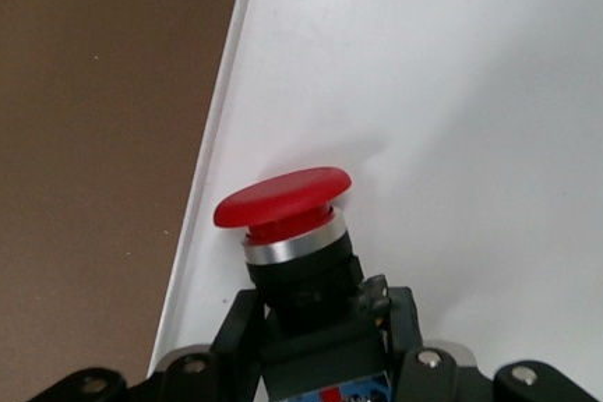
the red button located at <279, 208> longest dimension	3.6 cm
